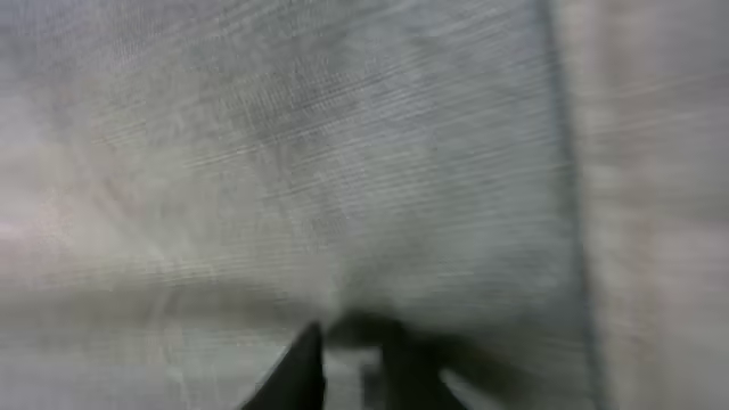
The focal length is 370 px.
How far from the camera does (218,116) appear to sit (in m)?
0.086

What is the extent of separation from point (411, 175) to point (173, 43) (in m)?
0.062

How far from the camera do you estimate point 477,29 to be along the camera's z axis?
0.068 meters

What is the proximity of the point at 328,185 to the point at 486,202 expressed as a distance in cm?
3.5

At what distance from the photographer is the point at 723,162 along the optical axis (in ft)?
0.213

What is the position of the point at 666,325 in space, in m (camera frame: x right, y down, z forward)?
(0.063, 0.025, 0.075)

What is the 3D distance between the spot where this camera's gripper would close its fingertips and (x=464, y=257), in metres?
0.035

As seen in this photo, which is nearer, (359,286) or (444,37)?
(444,37)

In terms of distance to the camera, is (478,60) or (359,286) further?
(359,286)

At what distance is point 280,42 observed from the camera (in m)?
0.078

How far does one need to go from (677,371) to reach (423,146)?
0.072 m

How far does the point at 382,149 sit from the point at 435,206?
1.7cm

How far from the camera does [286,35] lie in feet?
0.252

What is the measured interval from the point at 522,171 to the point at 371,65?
3.7 centimetres

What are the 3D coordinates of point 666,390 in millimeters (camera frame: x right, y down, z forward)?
(67, 41, 80)

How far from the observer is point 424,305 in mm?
87

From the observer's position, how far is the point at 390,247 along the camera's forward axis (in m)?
0.085

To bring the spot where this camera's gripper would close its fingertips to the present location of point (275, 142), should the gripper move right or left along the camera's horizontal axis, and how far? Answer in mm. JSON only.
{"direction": "left", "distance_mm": 19}

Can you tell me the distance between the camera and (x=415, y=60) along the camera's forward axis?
72 millimetres

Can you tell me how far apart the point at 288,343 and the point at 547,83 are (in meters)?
0.087

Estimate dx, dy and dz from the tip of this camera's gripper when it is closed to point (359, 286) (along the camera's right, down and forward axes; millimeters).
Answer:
(0, -15, -5)

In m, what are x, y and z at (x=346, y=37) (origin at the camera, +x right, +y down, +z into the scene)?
(-0.003, -0.033, 0.074)

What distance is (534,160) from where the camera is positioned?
7.2 cm
